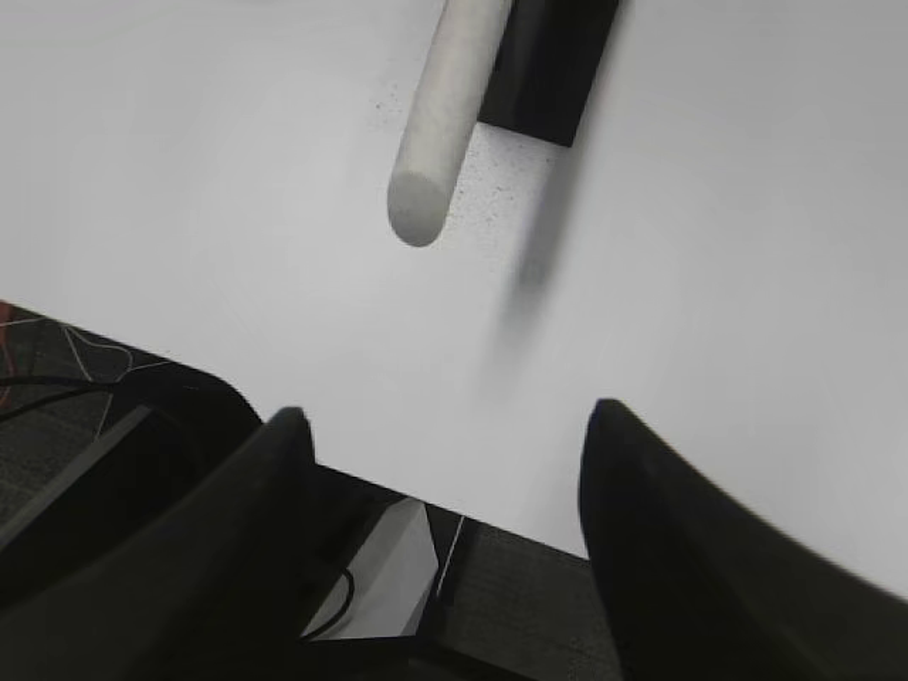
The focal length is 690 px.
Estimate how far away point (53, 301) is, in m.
0.36
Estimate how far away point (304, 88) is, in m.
0.35
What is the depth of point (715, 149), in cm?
33.2
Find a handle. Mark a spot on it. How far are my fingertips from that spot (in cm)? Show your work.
Where the fingertips would meet: at (450, 460), depth ≈ 12.1 cm
Handle: at (471, 24), depth ≈ 19.7 cm
Ahead = object depth − fingertip depth = 19.7 − 12.1 = 7.6 cm
Right of the fingertips ≈ 0.5 cm
Down from the fingertips ≈ -10.7 cm
Distance = √(ahead² + right² + down²) = √(7.6² + 0.5² + (-10.7)²) = 13.1 cm
